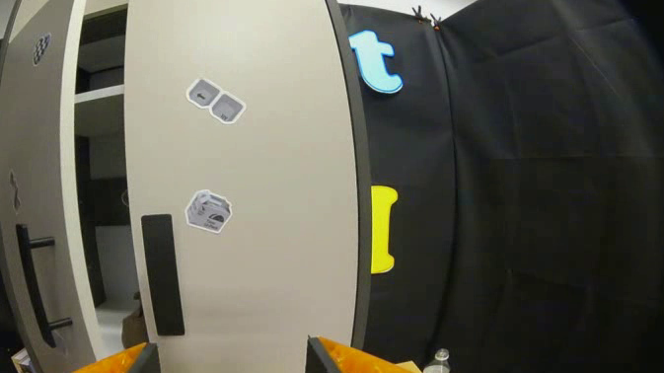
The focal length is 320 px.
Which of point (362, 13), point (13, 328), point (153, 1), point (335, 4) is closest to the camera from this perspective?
point (153, 1)

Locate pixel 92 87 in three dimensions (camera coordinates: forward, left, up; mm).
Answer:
(523, 507, 271)

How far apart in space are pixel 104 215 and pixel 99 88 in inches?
13.30

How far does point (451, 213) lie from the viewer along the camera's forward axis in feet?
3.788

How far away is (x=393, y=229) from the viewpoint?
107.9 cm

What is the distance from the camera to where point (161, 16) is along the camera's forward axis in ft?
0.951

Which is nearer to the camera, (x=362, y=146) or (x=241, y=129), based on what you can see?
(x=241, y=129)

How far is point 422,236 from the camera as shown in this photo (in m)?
1.117

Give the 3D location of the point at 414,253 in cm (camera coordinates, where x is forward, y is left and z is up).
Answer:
(111.0, -31.4, -26.0)

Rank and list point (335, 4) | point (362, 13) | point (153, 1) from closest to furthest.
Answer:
point (153, 1) < point (335, 4) < point (362, 13)

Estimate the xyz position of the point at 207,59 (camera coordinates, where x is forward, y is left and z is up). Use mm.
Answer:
(310, 127, 165)

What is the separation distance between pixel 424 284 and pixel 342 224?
3.007 ft

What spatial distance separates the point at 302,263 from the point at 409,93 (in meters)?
0.960

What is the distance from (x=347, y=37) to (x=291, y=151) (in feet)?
0.644

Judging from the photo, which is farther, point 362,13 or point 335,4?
point 362,13

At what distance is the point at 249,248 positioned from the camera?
325 millimetres

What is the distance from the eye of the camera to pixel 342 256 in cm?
36.7

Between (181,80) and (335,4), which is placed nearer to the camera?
(181,80)

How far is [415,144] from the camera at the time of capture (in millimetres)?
1107

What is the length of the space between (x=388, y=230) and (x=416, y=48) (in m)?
0.795

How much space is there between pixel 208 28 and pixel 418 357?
1.427 meters

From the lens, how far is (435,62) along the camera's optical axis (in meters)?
1.158

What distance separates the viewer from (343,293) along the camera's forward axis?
0.369 m
